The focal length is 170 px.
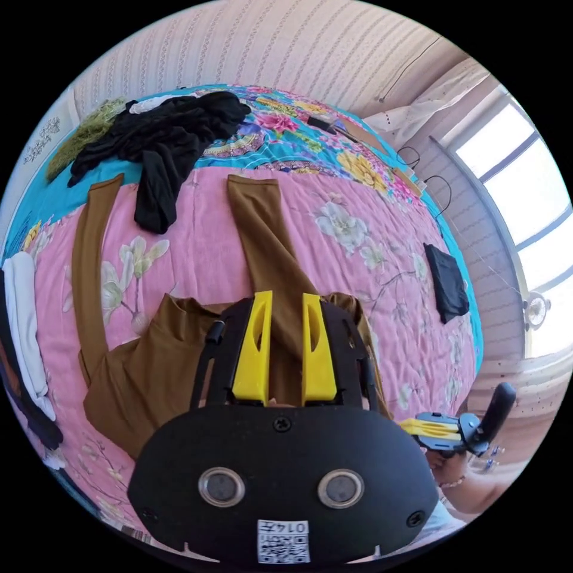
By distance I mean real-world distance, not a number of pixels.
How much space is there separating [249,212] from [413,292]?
386 millimetres

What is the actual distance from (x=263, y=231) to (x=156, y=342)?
20.9 centimetres

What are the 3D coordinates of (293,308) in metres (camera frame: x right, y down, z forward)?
(0.007, 0.022, 0.219)

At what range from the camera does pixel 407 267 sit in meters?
0.346

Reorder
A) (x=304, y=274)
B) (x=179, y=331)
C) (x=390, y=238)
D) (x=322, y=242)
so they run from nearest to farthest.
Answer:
(x=179, y=331) < (x=304, y=274) < (x=322, y=242) < (x=390, y=238)

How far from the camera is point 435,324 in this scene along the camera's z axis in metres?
0.341

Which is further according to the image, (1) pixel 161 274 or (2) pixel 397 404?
(2) pixel 397 404

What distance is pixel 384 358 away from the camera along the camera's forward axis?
0.253m

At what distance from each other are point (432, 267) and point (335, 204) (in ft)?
1.187

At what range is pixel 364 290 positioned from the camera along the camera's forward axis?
0.277m

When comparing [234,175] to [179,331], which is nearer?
[179,331]

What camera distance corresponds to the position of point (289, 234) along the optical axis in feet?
0.850

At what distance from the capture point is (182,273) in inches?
7.55

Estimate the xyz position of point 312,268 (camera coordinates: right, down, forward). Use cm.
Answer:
(3.7, -3.7, 25.6)

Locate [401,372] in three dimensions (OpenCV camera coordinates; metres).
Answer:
(0.216, 0.154, 0.257)

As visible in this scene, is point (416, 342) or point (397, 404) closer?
point (397, 404)

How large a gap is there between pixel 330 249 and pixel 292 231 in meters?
0.072

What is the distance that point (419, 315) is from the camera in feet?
1.058

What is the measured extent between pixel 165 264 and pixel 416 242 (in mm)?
608

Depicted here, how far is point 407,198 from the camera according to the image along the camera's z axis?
526 mm

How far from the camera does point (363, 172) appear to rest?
44.4 centimetres

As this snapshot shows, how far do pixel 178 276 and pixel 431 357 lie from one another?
53.4 cm

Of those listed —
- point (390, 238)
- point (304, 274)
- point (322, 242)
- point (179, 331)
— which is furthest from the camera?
point (390, 238)
